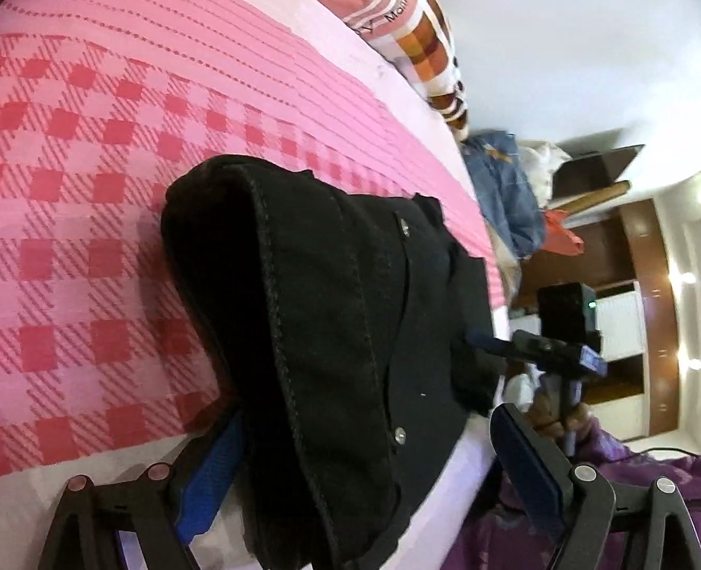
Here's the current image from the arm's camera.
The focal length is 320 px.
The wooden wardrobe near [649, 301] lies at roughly 281.7 cm from the camera.
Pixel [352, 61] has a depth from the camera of 33.2 cm.
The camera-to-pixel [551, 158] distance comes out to 119.7 cm.
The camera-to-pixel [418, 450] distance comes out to 18.6 cm.
